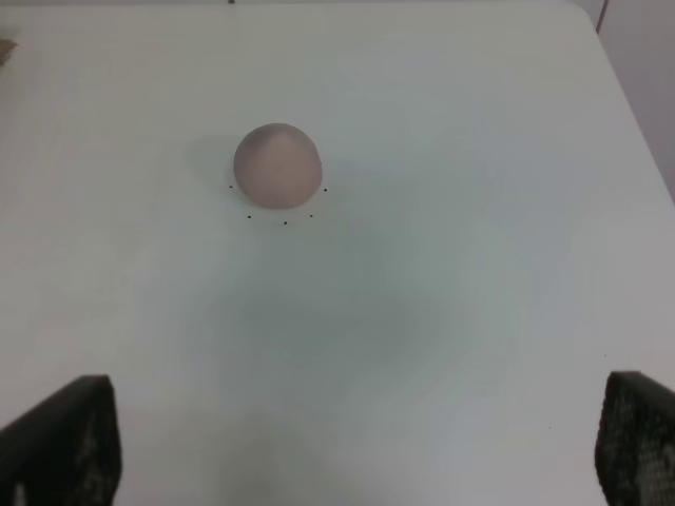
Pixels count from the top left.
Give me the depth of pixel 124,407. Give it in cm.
That's 39.5 cm.
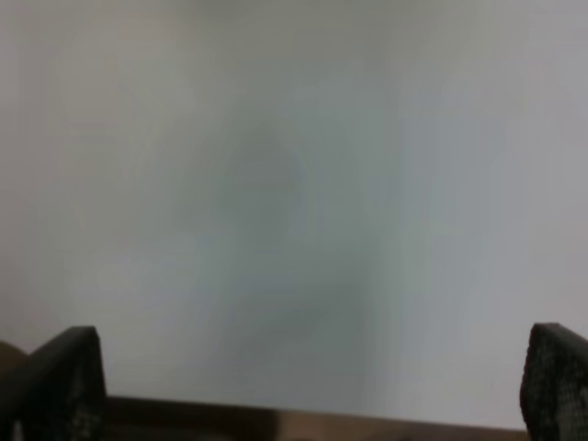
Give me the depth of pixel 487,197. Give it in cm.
That's 31.5 cm.
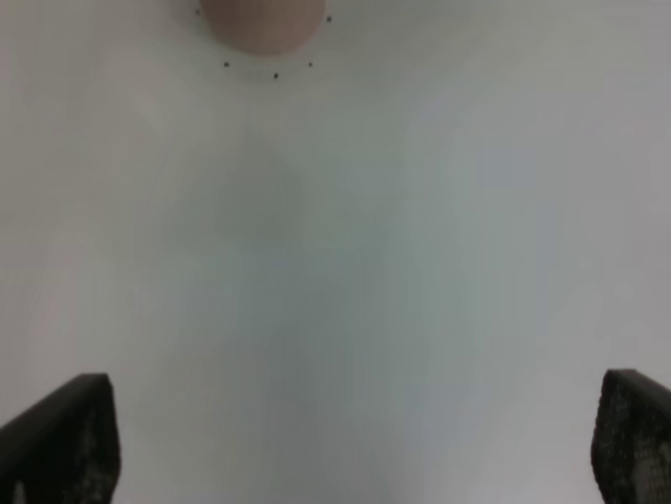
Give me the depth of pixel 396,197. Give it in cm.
That's 35.7 cm.
